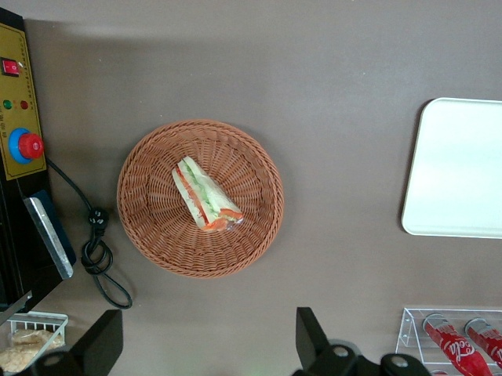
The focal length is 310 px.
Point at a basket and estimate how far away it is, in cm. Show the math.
Position in the image: (148, 227)
Edges: (117, 198), (283, 198)
Size in pixels = 283 - 117 = 166 px
Actual size ≈ 29.7 cm
Distance = focal length · actual size / size in pixels = 310 · 29.7 / 166 = 55.5 cm
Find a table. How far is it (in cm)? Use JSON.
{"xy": [314, 71], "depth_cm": 53.9}
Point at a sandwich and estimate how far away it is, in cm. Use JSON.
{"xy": [205, 193], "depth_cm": 49.6}
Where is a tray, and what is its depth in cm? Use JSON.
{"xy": [456, 168], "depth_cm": 58.4}
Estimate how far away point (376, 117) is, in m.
0.561
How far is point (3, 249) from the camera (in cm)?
45.9
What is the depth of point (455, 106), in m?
0.556
